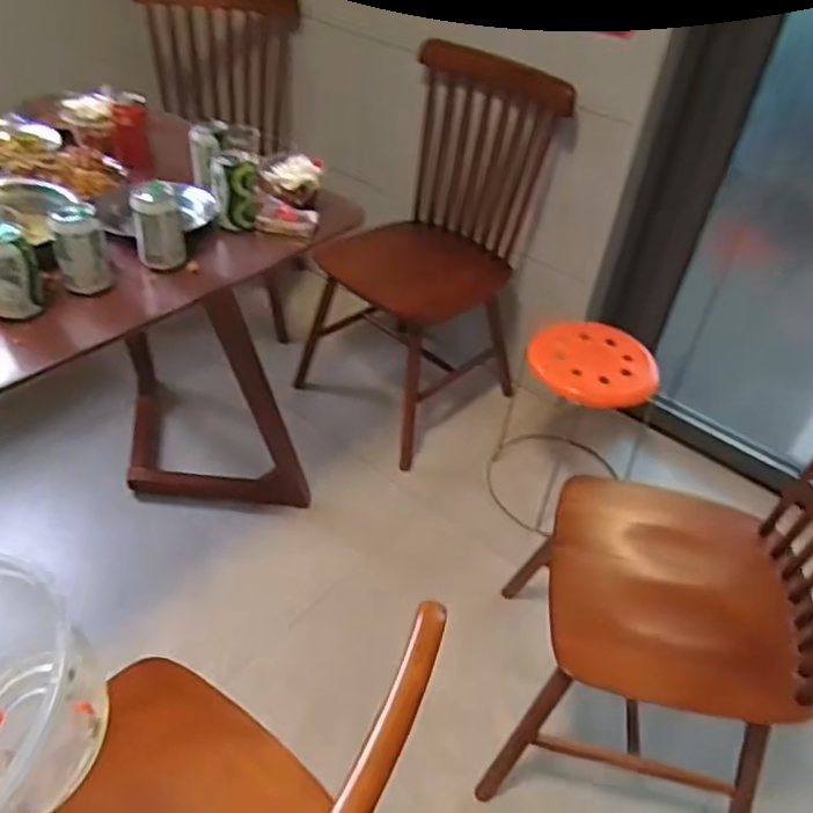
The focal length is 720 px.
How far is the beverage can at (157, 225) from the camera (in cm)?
105.4
